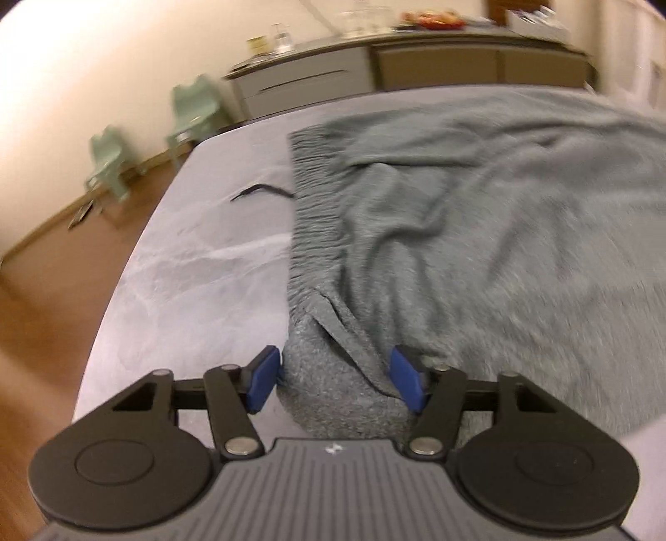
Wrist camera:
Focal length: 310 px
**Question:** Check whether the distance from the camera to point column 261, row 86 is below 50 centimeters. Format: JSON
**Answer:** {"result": false}

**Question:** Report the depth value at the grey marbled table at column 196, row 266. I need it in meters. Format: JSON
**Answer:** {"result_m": 0.275}

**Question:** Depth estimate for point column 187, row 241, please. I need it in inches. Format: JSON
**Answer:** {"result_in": 11.9}

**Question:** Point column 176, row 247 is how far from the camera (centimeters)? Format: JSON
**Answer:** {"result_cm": 30.1}

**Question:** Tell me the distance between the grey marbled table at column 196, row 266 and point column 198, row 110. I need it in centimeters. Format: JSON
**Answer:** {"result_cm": 152.9}

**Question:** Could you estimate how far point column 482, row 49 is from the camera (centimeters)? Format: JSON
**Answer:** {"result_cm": 89.9}

